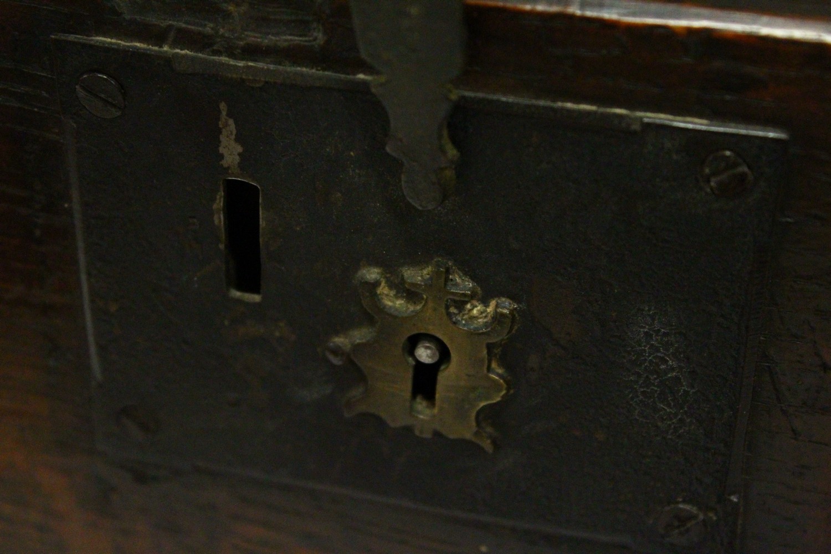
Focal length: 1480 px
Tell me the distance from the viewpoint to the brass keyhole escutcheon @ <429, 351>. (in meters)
The depth is 0.330 m.

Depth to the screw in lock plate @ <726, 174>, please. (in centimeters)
I'd estimate 29.9 cm.

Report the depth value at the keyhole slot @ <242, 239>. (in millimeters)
It's about 342 mm away.

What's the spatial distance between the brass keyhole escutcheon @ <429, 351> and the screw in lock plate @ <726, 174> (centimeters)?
They're about 7.7 cm apart.

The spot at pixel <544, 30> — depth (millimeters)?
298 mm, roughly.

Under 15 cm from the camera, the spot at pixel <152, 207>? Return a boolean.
false

